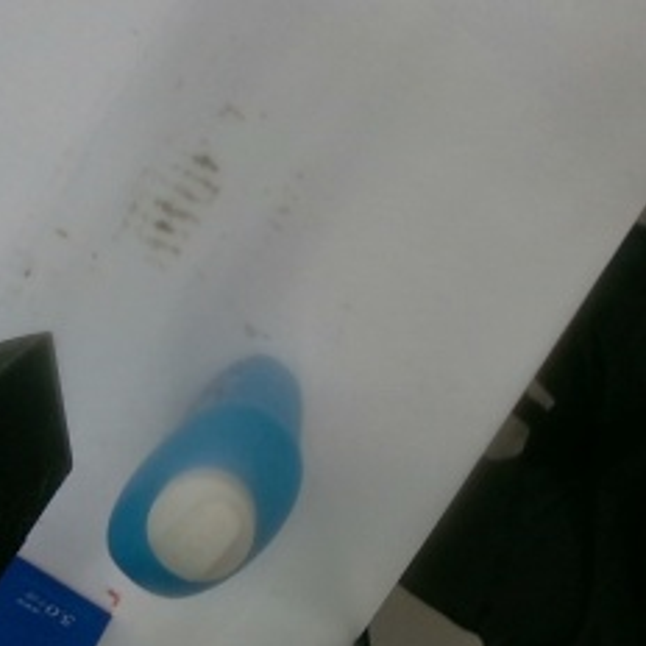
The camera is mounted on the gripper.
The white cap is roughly 3.1cm across.
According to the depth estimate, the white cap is 17.7cm from the camera.
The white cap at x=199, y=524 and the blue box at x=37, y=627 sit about 21.5cm from each other.
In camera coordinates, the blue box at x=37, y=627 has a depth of 32.7cm.
